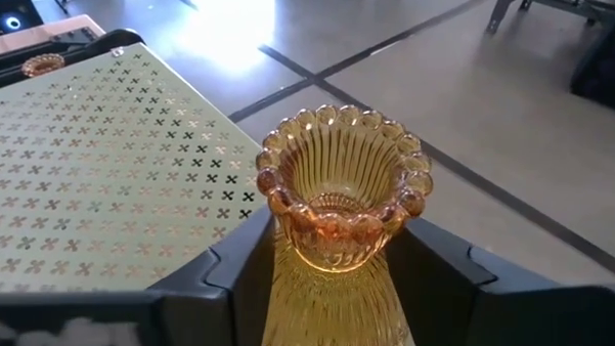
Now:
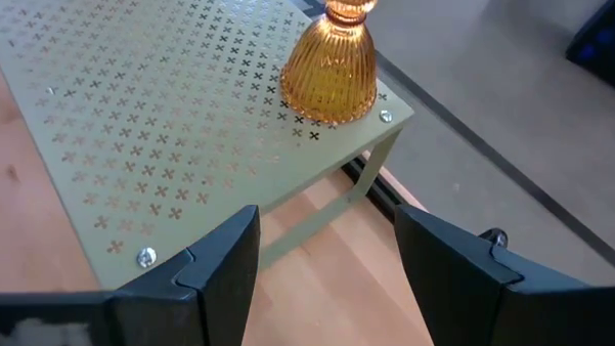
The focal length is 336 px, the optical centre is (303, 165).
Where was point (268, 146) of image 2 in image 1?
out of view
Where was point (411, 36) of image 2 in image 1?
[409, 93]
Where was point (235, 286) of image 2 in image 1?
on the gripper
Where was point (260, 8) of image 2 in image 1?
[211, 161]
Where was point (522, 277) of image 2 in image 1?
on the gripper
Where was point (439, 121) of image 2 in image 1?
[455, 177]
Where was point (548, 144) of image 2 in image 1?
[580, 186]
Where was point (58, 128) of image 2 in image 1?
out of view
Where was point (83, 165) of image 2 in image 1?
out of view
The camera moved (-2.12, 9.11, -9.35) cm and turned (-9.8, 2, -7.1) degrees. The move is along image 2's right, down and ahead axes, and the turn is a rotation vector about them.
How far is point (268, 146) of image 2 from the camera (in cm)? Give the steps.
Match in image 1: out of view, so can't triangulate
Depth by eye ≈ 20.8 cm
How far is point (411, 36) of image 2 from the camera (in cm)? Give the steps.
Match in image 1: (409, 93)
Lens distortion: small
Corrected for the turn = (409, 93) rotated by (9.8, -2, 7.1) degrees = (413, 45)
Parallax in y = 45 - 36 = 9 px, too small to triangulate
Depth by eye ≈ 194.9 cm
